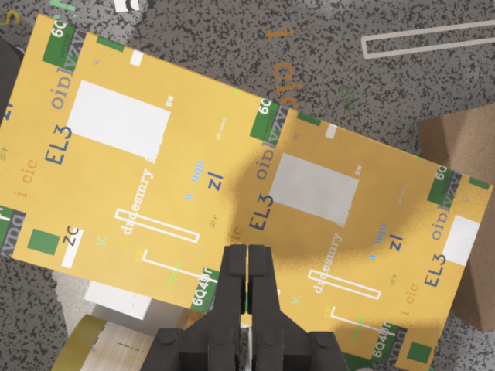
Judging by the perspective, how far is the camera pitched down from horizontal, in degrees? 83
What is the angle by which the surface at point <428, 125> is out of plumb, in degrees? 0
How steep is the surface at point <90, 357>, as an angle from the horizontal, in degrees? 42
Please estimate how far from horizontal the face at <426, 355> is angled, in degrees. 0
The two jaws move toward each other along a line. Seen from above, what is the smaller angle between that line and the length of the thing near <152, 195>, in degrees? 18
